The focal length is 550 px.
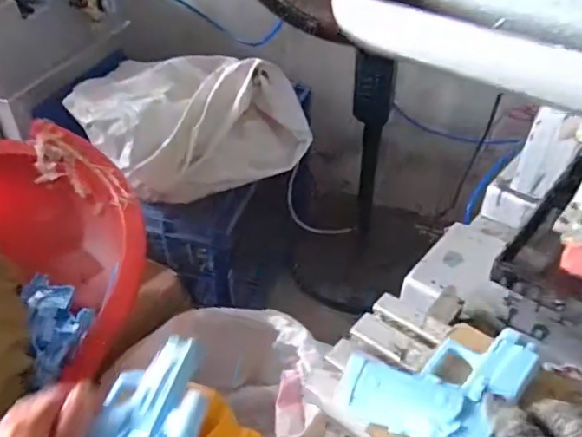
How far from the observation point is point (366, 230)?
1.570 meters

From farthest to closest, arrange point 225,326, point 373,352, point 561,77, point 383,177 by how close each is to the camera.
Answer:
point 383,177
point 225,326
point 373,352
point 561,77

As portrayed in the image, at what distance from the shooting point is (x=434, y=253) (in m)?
0.623

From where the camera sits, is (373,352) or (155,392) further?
(373,352)

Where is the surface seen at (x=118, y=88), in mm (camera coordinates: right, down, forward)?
(-352, -259, 1141)

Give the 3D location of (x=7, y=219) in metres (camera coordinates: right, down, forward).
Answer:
(-0.544, 0.004, 1.036)

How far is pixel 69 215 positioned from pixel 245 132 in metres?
0.406

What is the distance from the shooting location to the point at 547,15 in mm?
194

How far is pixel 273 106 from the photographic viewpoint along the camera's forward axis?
46.78 inches

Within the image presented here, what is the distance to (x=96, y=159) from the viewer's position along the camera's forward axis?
0.946 meters

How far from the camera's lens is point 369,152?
143.5 centimetres

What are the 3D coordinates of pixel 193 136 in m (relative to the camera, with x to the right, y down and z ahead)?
(-0.187, -0.153, 1.068)

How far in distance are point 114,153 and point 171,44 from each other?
1.992ft

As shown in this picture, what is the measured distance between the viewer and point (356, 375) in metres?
0.371

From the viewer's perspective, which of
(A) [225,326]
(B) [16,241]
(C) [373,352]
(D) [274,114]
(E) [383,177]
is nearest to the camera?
(C) [373,352]

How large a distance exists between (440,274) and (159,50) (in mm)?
1227

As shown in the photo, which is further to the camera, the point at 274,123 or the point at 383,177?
the point at 383,177

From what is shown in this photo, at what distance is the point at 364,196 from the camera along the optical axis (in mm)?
1524

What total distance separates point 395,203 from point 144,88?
89.9 cm

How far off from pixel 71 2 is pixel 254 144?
0.598 meters

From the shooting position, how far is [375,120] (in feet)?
4.475

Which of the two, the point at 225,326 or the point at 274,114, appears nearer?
the point at 225,326

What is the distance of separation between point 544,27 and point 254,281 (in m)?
1.177
